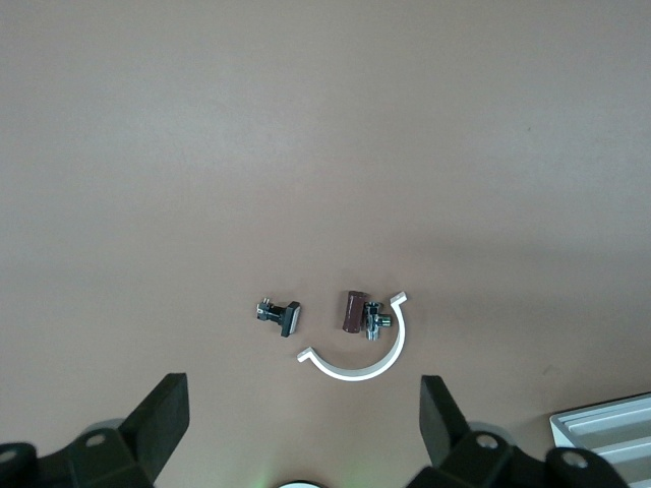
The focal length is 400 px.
1. The small black clip at pixel (280, 315) — depth?
~24.4in
2. How far is the spot at (262, 200) from the spot at (579, 46)?
~20.0in
